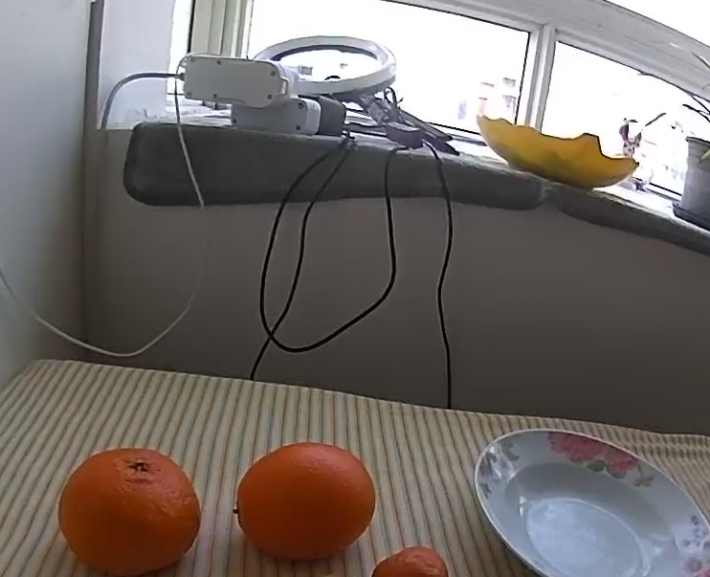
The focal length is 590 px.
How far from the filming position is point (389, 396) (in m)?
0.636

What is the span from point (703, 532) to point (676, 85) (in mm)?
1337

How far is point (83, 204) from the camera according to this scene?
0.562m

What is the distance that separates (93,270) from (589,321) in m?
0.543

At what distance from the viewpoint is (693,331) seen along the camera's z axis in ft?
2.102

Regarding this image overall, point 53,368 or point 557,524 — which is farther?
point 53,368

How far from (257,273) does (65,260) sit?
192 millimetres

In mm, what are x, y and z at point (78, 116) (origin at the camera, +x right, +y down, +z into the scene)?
(-263, -185, 524)

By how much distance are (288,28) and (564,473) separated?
1.166 metres

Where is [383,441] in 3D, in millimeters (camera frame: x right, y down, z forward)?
(21, 111, 418)

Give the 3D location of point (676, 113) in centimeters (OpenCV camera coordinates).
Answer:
(82.8, -49.8, 132.0)

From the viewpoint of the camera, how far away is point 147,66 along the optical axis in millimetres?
668

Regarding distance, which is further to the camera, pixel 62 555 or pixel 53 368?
pixel 53 368

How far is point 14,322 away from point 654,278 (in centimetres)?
65.2

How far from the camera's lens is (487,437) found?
0.448 m

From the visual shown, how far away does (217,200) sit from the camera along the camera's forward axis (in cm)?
56.5

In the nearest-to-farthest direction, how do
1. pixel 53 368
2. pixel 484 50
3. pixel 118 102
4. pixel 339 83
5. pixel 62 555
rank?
1. pixel 62 555
2. pixel 53 368
3. pixel 118 102
4. pixel 339 83
5. pixel 484 50

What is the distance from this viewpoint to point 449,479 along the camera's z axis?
0.386 meters

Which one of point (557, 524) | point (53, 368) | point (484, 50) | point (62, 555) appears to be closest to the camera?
point (62, 555)

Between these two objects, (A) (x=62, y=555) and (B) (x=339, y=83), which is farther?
(B) (x=339, y=83)

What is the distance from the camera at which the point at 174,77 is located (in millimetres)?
615

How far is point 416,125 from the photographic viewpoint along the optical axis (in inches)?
29.00

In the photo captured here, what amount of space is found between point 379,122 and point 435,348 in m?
0.262
